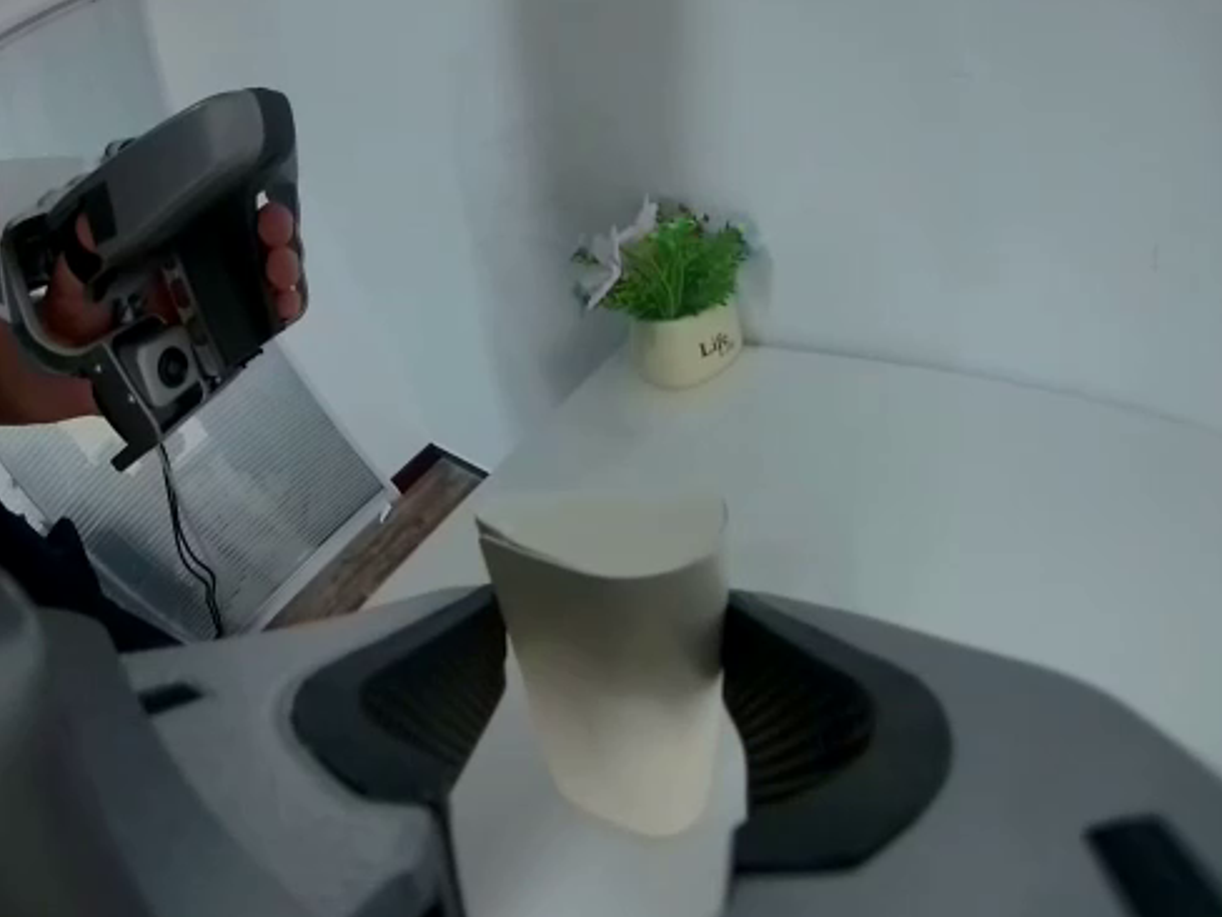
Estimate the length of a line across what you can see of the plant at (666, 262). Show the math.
Physical size ≈ 14.3 cm
Endpoints: (581, 244), (736, 277)
Apparent size = √((736 - 581)² + (277 - 244)²) = 158 px
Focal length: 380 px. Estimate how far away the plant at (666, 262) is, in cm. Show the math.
Distance = focal length · physical size / apparent size = 380 · 14.3 / 158 = 34.4 cm
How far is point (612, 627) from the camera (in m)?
0.072
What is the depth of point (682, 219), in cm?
30.7
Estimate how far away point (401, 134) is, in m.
0.497
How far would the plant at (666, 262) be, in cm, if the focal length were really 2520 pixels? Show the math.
Distance = focal length · physical size / apparent size = 2520 · 14.3 / 158 = 228.1 cm
